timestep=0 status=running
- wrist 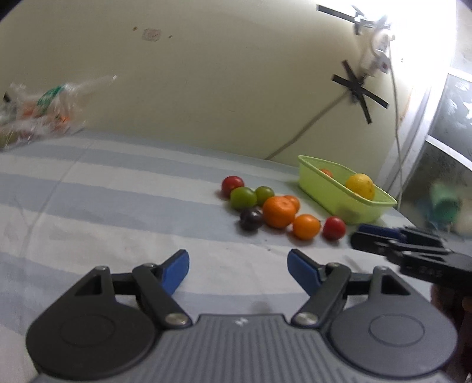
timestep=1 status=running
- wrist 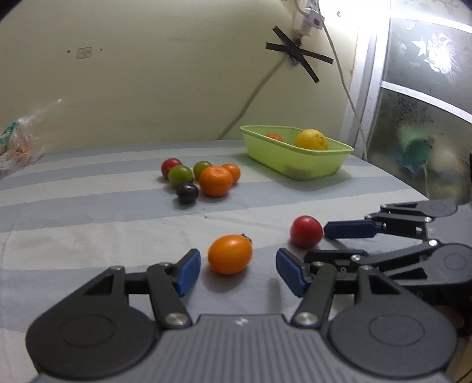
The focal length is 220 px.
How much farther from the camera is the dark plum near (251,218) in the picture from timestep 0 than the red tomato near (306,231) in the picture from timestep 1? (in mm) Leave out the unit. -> 40
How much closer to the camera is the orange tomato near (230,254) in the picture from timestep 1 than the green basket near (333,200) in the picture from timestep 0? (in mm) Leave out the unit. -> 176
